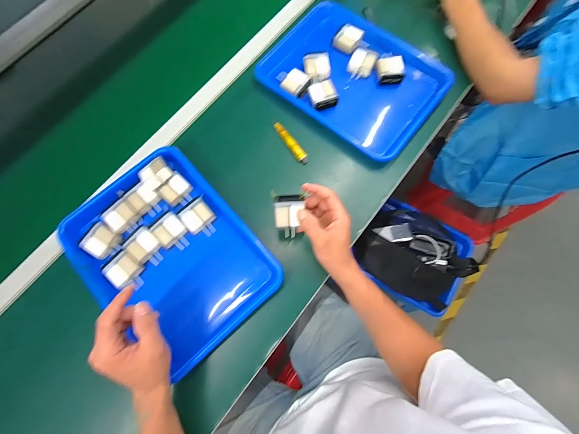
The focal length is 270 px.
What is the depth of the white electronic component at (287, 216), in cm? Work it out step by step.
Edges: (289, 194), (289, 238)
True span ≈ 6.9 cm
Span in pixels = 238 - 194 = 44 px
Depth = focal length * true span / span in pixels = 270 * 6.9 / 44 = 42.3 cm
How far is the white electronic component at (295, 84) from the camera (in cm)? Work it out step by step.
Edges: (303, 72), (288, 92)
True span ≈ 5.2 cm
Span in pixels = sqrt((303 - 288)^2 + (92 - 72)^2) = 25 px
Depth = focal length * true span / span in pixels = 270 * 5.2 / 25 = 56.2 cm
